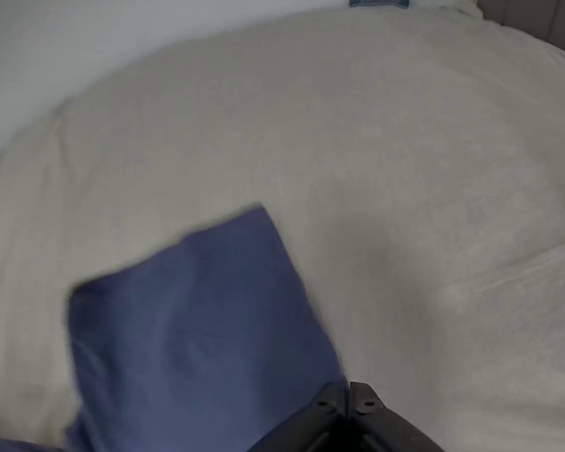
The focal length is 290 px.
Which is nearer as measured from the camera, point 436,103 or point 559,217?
point 559,217

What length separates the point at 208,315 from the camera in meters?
0.157

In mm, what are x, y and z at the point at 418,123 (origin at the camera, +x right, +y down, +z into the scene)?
(114, -94, 223)

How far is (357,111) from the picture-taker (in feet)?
0.814

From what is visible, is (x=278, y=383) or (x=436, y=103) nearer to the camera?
(x=278, y=383)

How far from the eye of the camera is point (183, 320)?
0.523 feet

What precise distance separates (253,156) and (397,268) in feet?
0.484

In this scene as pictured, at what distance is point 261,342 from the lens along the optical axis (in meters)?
0.141

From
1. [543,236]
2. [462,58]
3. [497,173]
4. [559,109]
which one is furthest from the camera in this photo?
[462,58]

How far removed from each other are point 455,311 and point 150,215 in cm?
22.9

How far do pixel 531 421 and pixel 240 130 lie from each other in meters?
0.311

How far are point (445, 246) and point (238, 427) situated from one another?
155mm

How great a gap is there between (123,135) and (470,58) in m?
0.478

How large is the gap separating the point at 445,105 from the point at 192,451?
0.338 metres

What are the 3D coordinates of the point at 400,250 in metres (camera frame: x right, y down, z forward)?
(0.068, 0.014, 0.156)

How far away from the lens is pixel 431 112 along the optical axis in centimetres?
23.1

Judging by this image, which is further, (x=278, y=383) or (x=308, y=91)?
(x=308, y=91)

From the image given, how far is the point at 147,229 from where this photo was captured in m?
0.217

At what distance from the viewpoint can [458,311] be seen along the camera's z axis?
12.7 cm

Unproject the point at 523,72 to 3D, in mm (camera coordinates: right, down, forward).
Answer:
(320, -239, 270)

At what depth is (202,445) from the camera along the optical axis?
119 mm

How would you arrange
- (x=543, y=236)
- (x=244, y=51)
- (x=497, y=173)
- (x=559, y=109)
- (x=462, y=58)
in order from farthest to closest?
(x=244, y=51) > (x=462, y=58) > (x=559, y=109) > (x=497, y=173) > (x=543, y=236)

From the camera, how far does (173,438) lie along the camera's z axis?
0.124 m
